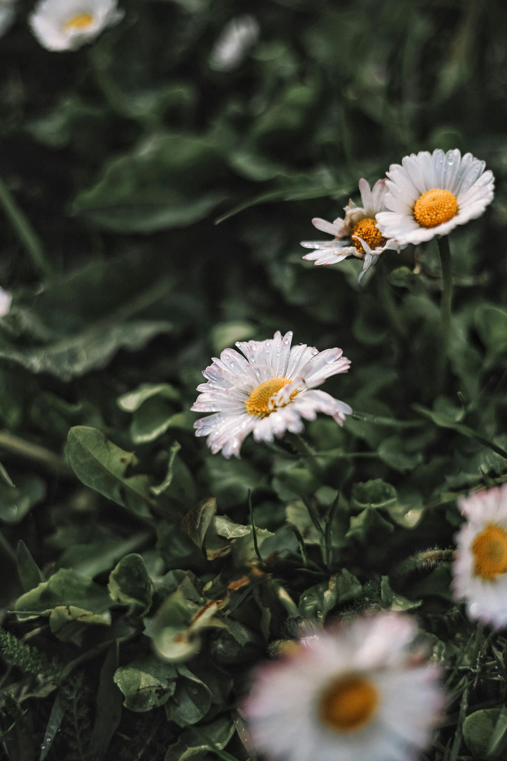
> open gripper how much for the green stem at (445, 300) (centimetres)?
Around 0.2 cm across.
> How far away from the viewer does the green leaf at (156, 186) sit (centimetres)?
Around 18.6 cm.
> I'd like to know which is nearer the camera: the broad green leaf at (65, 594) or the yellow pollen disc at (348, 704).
It's the yellow pollen disc.
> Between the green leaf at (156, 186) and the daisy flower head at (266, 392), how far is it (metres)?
About 0.090 m apart.
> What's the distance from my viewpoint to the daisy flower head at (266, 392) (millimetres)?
The camera is 114 mm from the daisy flower head at (266, 392).
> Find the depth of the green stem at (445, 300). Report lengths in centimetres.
The depth is 13.2 cm.
